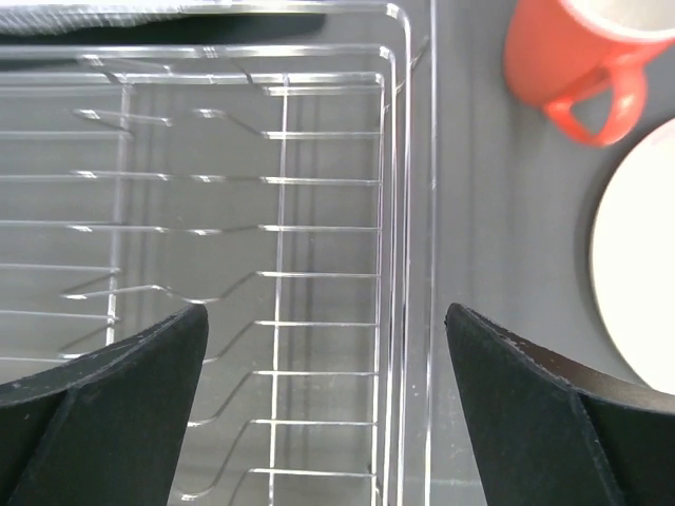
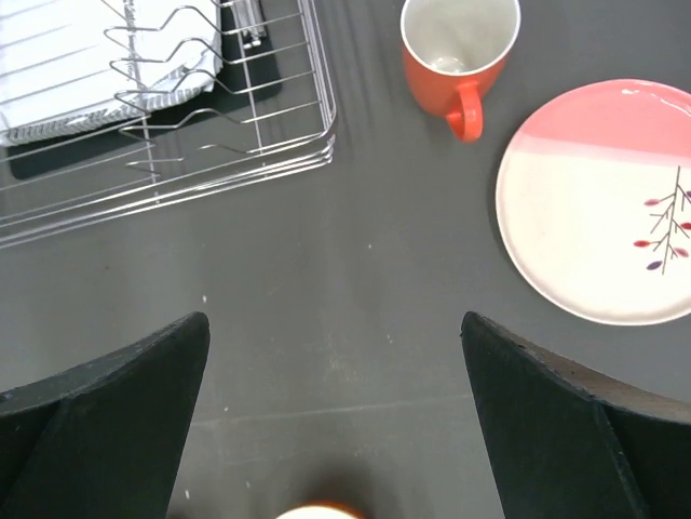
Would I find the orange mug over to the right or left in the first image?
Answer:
Right
